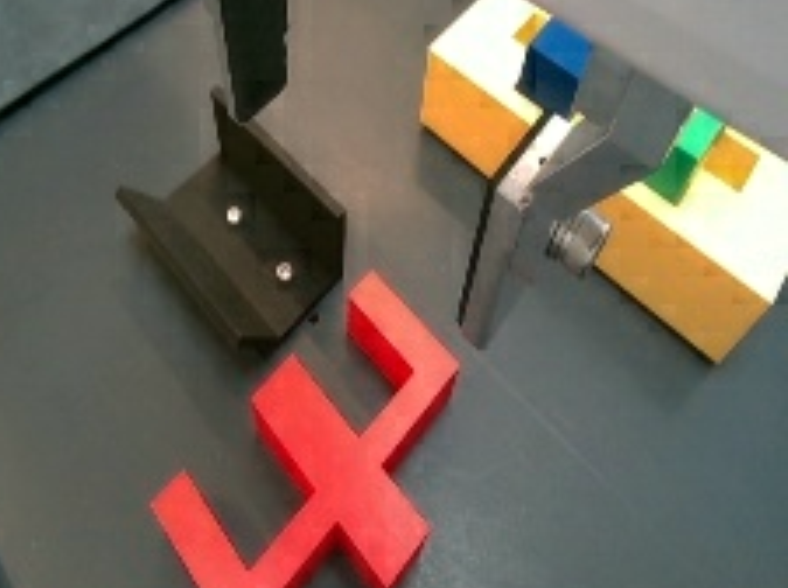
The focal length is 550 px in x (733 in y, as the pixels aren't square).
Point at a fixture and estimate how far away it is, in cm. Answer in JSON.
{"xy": [243, 236], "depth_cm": 36.5}
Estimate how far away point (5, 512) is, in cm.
29.4
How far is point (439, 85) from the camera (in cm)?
38.4
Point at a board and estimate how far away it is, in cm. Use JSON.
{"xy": [488, 85], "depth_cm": 35.7}
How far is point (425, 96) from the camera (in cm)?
39.8
